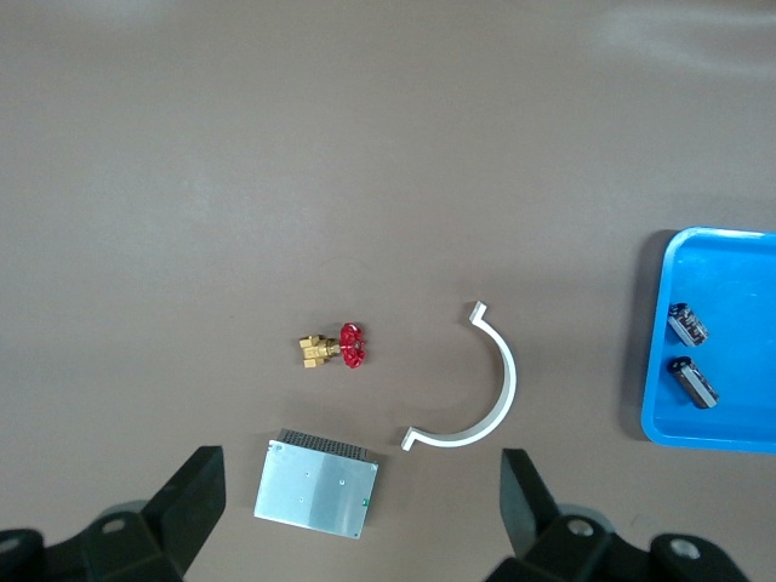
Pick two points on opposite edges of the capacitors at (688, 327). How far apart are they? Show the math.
Physical size ≈ 5.6 cm
Endpoints: (671, 305), (701, 344)
Size in pixels = √((701 − 671)² + (344 − 305)²) = 49 px
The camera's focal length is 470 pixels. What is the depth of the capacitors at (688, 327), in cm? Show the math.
Distance = focal length × physical size ÷ size in pixels = 470 × 5.6 ÷ 49 = 53.7 cm
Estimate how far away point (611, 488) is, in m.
0.598
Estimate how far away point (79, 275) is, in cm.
55.8
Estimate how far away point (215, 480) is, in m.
0.145
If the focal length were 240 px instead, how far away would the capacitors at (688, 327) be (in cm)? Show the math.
Distance = focal length × physical size ÷ size in pixels = 240 × 5.6 ÷ 49 = 27.4 cm
